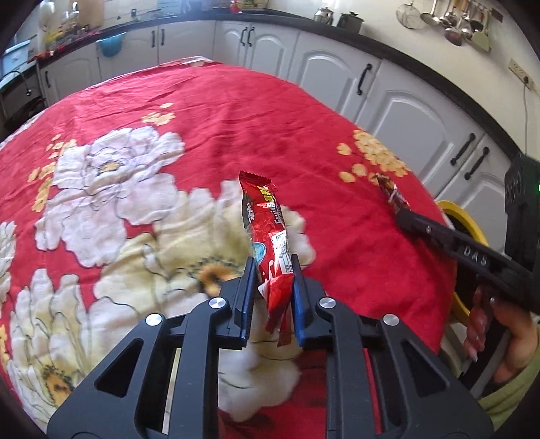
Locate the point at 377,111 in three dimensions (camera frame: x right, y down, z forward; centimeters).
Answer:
(36.4, -35.1, 57.2)

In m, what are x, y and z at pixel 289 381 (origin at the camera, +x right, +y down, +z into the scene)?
(0.011, 0.092, 0.088)

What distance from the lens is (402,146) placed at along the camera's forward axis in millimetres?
558

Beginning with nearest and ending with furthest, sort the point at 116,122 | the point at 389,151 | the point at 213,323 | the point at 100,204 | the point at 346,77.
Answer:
the point at 213,323, the point at 100,204, the point at 116,122, the point at 389,151, the point at 346,77

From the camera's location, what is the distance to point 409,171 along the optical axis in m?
0.23

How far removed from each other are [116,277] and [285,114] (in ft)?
0.86

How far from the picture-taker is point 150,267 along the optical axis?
4.39 inches

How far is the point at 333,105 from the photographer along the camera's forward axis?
703 millimetres

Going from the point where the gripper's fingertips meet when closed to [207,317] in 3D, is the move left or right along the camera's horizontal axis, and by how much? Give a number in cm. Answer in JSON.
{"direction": "left", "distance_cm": 2.3}

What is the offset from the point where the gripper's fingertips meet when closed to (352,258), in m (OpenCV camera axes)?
(0.063, -0.002, 0.015)

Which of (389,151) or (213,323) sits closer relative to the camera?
(213,323)

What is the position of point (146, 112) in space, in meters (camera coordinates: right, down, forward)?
(-0.161, -0.135, 0.214)

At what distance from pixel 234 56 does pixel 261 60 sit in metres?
0.28

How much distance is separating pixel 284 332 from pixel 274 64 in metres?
1.08

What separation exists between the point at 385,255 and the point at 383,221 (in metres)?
0.04

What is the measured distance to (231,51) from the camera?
101.1 centimetres

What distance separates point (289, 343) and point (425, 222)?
0.15 metres

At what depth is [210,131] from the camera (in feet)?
0.66

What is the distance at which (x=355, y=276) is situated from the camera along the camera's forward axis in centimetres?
13.7

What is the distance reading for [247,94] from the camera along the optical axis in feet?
0.90

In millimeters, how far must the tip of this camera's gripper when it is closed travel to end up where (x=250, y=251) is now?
17

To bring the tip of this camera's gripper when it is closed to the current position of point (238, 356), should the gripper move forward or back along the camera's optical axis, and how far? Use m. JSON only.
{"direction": "back", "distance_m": 0.038}

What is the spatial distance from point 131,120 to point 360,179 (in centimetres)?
28.3

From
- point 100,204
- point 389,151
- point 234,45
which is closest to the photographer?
point 100,204

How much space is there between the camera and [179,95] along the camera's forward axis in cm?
25.3

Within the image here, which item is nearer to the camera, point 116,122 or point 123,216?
point 123,216

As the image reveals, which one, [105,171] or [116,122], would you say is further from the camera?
[116,122]
